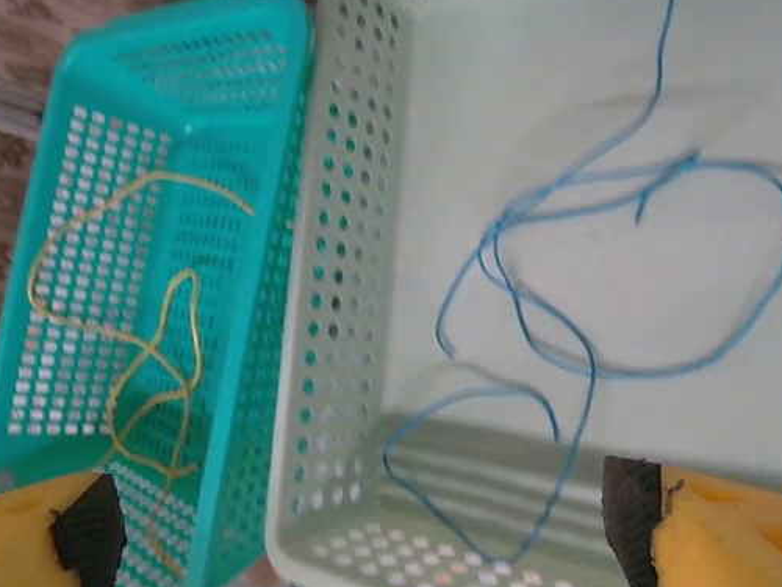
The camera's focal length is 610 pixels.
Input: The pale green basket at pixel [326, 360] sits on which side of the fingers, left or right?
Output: Left
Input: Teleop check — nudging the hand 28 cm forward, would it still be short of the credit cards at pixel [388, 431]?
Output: I can't spot any credit cards.
